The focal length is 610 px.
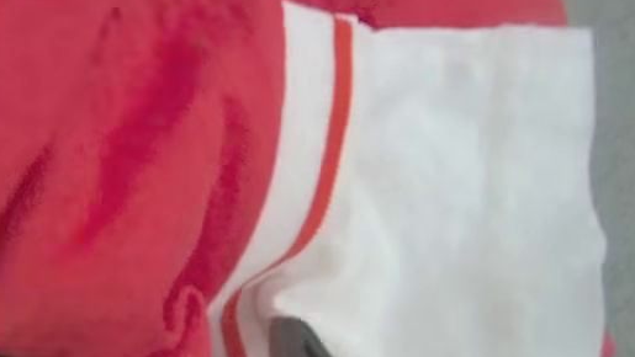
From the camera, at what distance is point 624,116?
0.214 meters

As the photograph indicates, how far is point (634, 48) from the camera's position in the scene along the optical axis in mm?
223

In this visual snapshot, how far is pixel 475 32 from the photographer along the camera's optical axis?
15.1cm

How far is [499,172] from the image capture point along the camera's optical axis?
146 millimetres

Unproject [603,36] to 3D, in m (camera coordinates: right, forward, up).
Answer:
(0.086, 0.216, 0.043)

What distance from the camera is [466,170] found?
0.142 m

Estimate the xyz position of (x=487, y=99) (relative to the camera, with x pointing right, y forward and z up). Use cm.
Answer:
(3.6, 14.8, 1.7)

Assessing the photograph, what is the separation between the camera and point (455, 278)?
13.8 cm

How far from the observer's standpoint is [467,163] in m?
0.143

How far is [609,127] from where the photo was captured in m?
0.210

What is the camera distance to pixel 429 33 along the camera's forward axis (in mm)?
144

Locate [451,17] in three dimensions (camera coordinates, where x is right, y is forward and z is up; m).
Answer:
(0.029, 0.151, 0.036)
